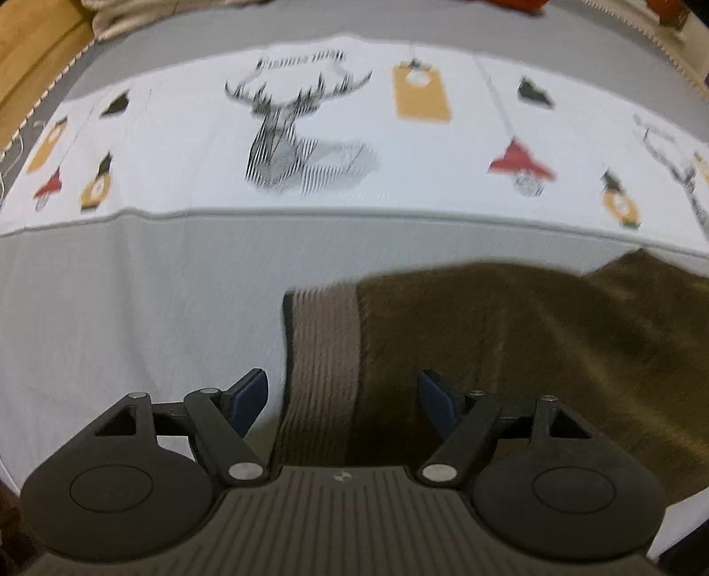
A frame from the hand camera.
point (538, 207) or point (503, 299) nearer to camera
point (503, 299)
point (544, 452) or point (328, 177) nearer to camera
point (544, 452)
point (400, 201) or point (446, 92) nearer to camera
point (400, 201)
